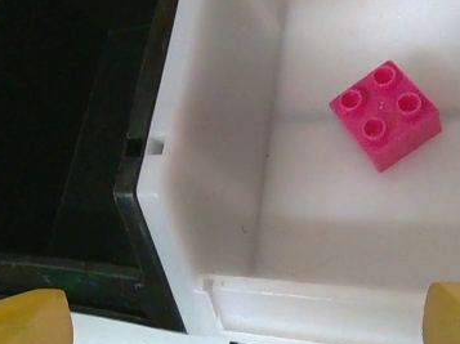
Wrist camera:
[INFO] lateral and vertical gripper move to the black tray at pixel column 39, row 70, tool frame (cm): left 10.7, down 2.2
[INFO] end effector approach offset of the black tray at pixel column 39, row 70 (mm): 190
